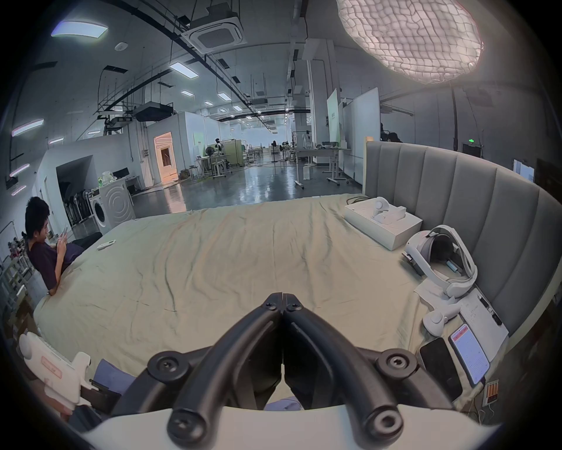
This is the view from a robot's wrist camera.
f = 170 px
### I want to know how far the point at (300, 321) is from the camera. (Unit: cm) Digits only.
7.3

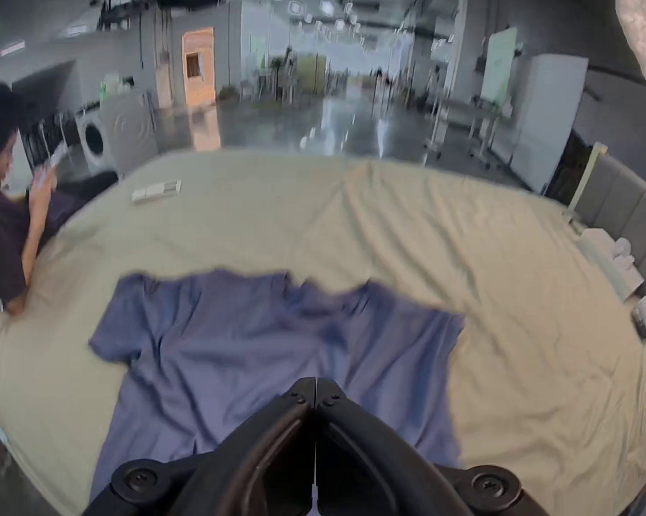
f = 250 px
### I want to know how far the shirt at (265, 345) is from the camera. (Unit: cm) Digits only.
29.2

